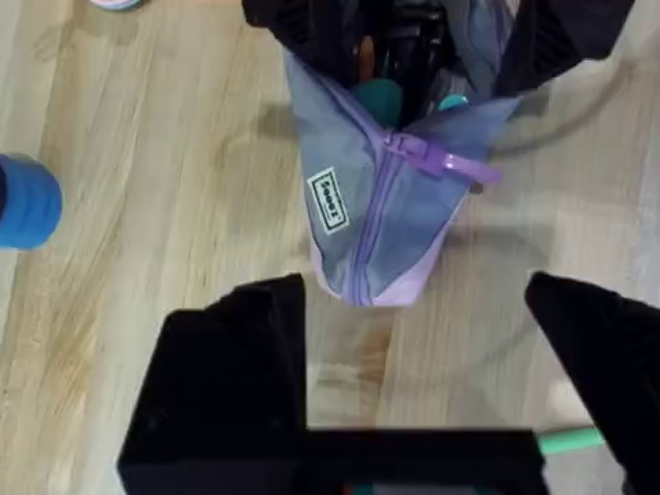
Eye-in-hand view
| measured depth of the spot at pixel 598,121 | 34 cm. |
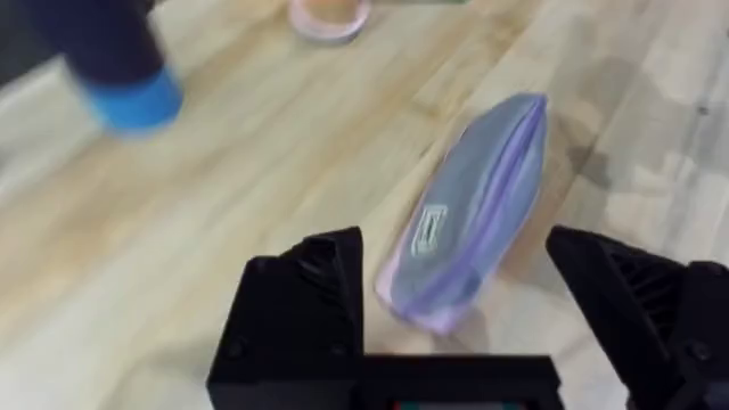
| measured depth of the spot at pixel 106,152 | 35 cm. |
